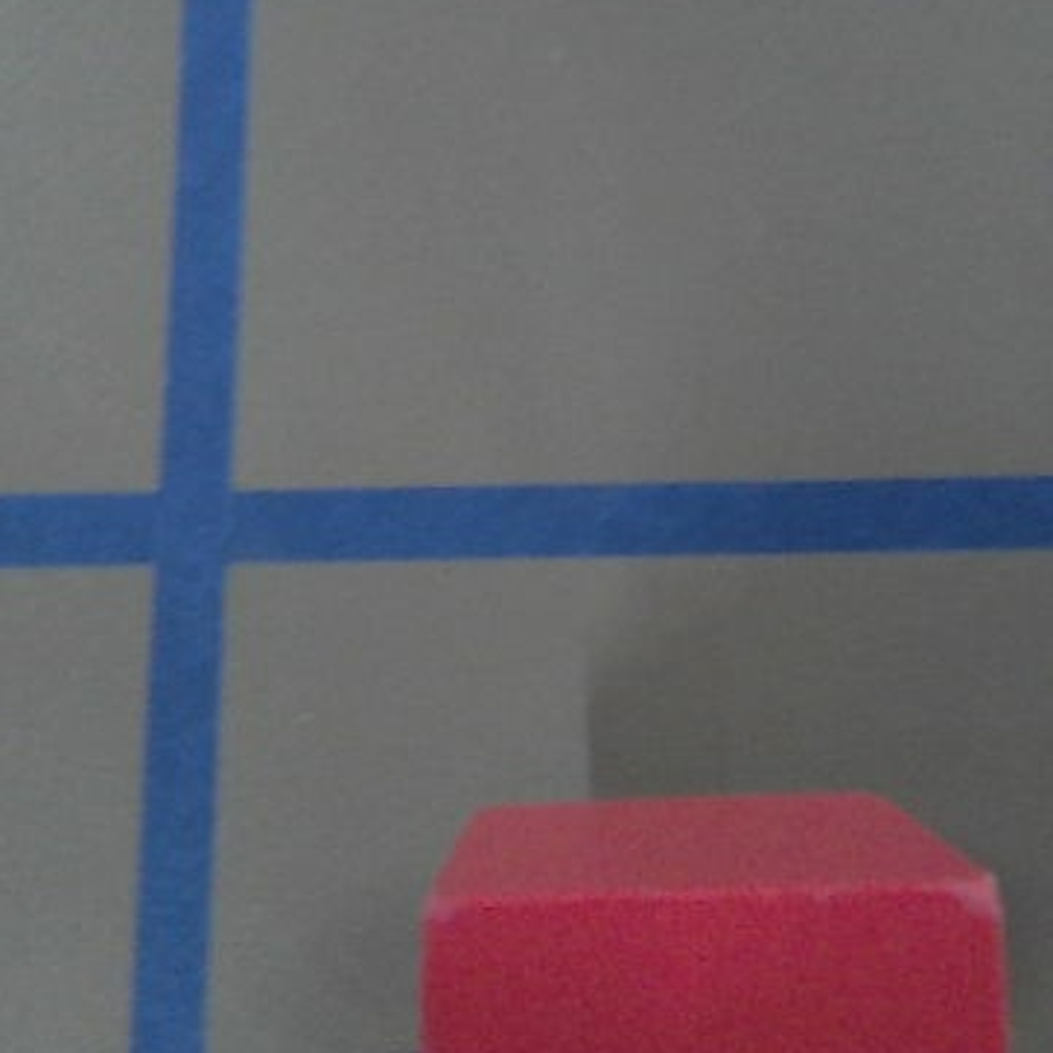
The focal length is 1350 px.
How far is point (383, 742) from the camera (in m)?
0.187
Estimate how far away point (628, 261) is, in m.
0.195
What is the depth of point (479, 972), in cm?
12.4
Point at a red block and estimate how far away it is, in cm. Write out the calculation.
Position in the image: (733, 937)
Endpoints: (427, 937), (1001, 937)
Apparent span = 1001 - 427 = 574 px
Actual span ≈ 5.2 cm
Depth = focal length · actual span / apparent span = 1350 · 5.2 / 574 = 12.2 cm
